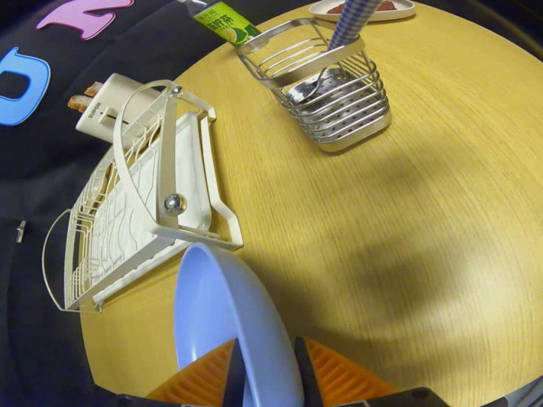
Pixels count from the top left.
the table at [422, 185] camera depth:
15 centimeters.
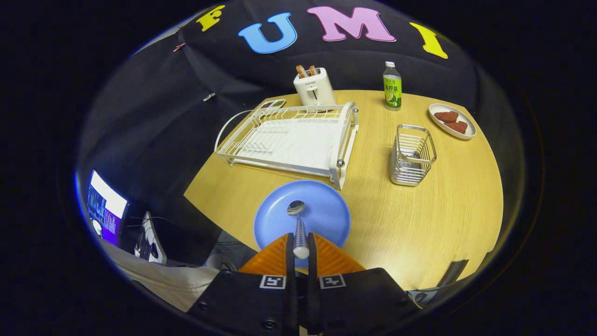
the bottle at [392, 86] camera depth:
35 centimeters.
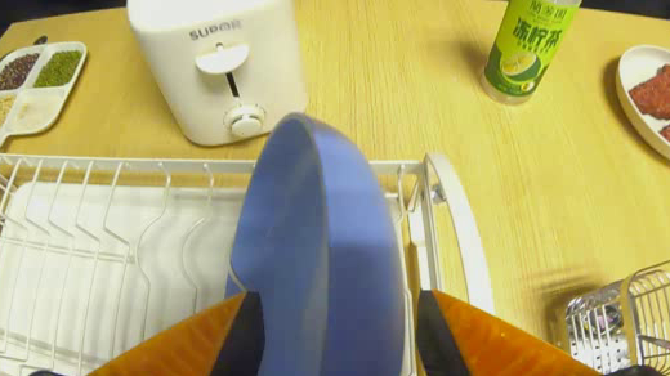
the white toaster at [214, 36] camera depth:
25 centimeters.
